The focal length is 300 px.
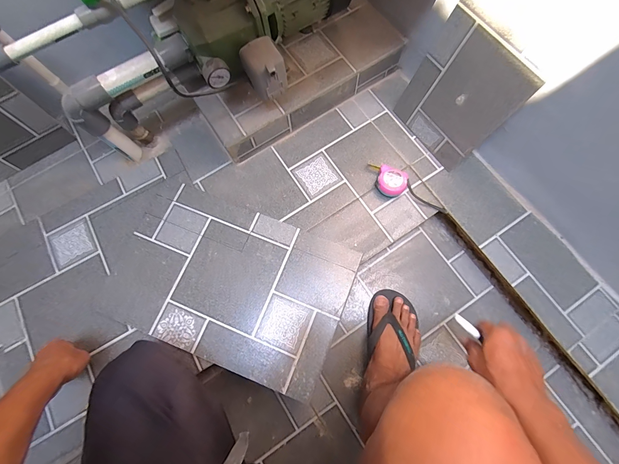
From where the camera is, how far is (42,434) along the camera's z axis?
0.575 meters

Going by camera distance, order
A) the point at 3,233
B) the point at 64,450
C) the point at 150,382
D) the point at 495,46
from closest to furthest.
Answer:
the point at 150,382 → the point at 495,46 → the point at 64,450 → the point at 3,233

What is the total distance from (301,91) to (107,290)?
24.19 inches

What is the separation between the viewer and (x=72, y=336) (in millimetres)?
630

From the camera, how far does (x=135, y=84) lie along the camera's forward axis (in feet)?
1.964

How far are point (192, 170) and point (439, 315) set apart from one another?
68.1cm

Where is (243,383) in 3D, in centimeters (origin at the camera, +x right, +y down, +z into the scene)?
(-15.2, 34.7, 68.9)

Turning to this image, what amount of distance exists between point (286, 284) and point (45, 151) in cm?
69.7

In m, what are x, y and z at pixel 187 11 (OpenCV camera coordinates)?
(-0.225, -0.405, 0.533)

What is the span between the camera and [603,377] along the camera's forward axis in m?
0.582

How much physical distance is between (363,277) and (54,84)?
2.788 ft

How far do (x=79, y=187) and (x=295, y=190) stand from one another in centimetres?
51.9

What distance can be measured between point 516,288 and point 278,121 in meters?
0.639

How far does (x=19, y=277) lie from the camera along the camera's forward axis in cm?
65.7

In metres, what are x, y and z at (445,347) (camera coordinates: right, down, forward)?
(0.306, 0.259, 0.670)

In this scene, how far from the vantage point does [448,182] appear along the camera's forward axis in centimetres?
69.9

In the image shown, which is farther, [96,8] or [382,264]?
[382,264]

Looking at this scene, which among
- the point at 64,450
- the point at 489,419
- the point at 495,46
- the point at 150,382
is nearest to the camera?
the point at 489,419

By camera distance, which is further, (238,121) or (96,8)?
(238,121)

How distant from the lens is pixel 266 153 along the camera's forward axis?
2.399ft

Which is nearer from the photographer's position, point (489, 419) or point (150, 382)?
point (489, 419)

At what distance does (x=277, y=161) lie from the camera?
2.375ft

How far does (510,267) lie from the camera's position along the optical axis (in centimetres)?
64.0
